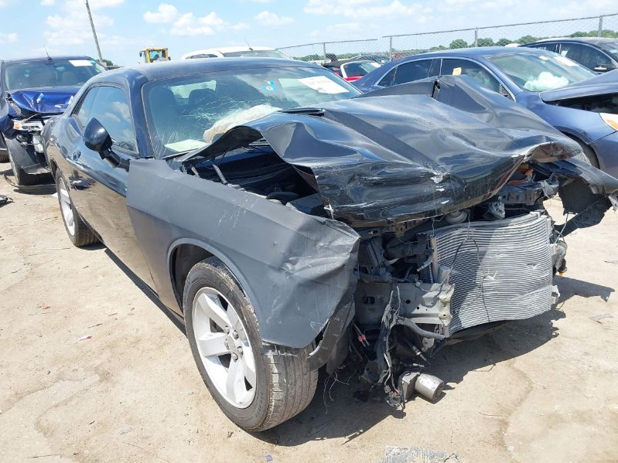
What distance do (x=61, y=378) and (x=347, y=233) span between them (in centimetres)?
229

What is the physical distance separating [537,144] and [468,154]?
41 cm

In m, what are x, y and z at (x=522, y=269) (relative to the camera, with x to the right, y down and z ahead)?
(1.14, 0.20, 2.69)

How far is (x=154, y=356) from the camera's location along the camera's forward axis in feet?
11.0

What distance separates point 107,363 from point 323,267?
6.77 feet

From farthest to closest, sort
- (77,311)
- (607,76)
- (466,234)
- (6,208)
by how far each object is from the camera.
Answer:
(6,208)
(607,76)
(77,311)
(466,234)

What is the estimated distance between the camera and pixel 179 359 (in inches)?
130

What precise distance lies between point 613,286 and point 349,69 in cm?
1253

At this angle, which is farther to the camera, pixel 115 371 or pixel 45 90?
pixel 45 90

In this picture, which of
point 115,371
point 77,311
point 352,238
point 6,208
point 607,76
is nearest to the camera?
point 352,238

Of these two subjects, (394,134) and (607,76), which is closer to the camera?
(394,134)

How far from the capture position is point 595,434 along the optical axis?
2.36 meters

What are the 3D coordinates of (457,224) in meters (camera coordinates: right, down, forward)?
(0.73, -0.03, 2.49)

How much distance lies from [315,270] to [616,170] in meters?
4.56

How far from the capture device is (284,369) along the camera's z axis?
217 cm

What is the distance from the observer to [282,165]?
309 cm

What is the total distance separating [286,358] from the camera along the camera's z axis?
2.15 m

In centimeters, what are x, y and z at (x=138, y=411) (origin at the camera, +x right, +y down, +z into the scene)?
(-95, 101, 284)

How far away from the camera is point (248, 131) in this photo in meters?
2.56

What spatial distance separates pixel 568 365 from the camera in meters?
2.88

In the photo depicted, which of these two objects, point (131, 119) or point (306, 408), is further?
point (131, 119)

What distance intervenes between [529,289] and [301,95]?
213cm

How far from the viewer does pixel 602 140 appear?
523 centimetres
